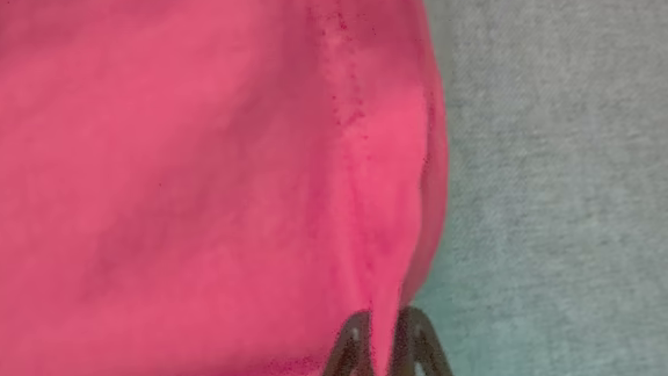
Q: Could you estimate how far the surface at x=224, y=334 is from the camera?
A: about 10.3 cm
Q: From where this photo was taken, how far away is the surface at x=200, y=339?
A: about 10.2 cm
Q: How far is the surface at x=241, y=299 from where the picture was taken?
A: about 10.5 cm
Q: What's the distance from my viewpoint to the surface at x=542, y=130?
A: about 13.5 cm
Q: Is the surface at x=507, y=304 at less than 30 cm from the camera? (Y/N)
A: Y
